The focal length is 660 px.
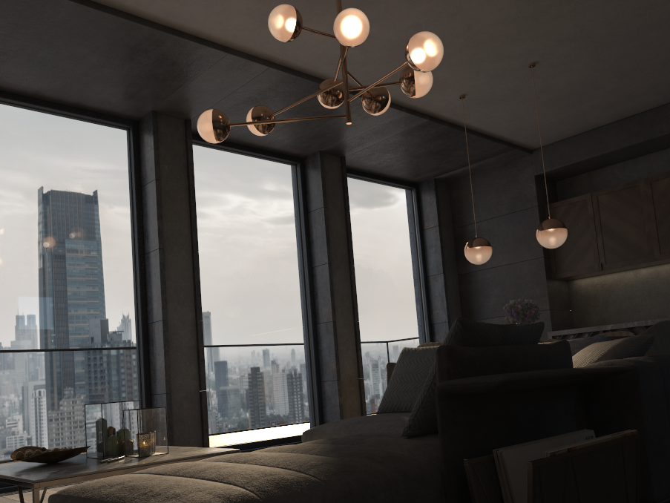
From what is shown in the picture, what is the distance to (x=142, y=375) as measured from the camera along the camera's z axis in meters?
5.42

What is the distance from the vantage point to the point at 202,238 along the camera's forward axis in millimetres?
6129

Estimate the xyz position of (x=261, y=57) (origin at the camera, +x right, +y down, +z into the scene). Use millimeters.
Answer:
(-554, -1453, 5076)

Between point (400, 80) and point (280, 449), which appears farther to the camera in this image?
point (400, 80)

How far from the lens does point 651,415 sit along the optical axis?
238 centimetres

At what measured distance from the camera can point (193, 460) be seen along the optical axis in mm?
2803

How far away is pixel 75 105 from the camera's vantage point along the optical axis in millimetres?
5491

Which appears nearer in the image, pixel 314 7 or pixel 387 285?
pixel 314 7

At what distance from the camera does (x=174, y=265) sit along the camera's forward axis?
556 centimetres

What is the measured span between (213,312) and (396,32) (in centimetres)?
290

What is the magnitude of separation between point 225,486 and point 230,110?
4.66m

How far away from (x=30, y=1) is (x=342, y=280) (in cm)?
386

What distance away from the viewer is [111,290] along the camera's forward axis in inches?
213

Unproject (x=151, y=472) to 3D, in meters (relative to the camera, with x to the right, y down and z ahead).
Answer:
(-0.56, 0.67, 1.95)

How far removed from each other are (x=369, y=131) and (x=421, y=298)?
8.07 feet

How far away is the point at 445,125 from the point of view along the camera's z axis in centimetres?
660

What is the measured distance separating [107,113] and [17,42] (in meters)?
1.21

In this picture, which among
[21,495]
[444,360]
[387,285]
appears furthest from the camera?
[387,285]

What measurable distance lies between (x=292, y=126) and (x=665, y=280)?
4.20m

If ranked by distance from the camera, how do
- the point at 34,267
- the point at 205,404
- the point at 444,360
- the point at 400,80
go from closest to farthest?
the point at 444,360 → the point at 400,80 → the point at 34,267 → the point at 205,404

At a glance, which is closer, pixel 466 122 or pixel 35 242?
pixel 35 242

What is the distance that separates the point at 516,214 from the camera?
776 centimetres

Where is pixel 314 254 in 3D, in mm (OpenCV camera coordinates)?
(-220, 31, 6930)
